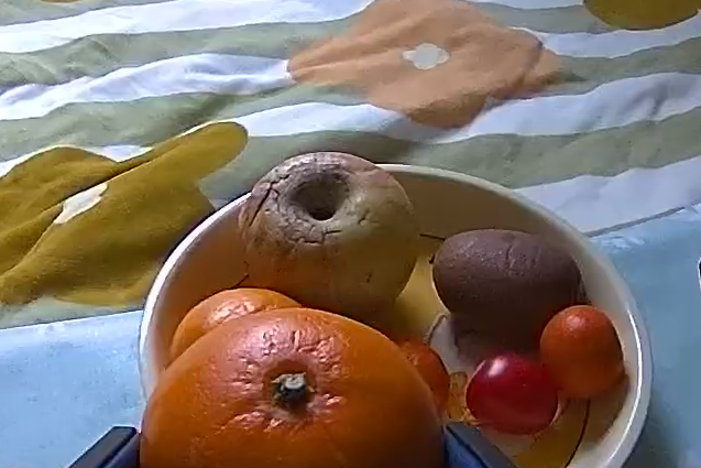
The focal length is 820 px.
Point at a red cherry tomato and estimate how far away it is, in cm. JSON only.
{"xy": [511, 395], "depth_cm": 29.7}
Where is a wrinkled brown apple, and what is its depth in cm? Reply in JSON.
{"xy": [327, 226], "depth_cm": 31.3}
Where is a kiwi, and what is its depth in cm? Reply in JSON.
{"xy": [499, 281], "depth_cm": 32.6}
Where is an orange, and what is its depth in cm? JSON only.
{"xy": [291, 439], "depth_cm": 12.5}
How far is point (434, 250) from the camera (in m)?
0.379
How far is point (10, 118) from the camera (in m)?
0.809
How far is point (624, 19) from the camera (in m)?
0.929
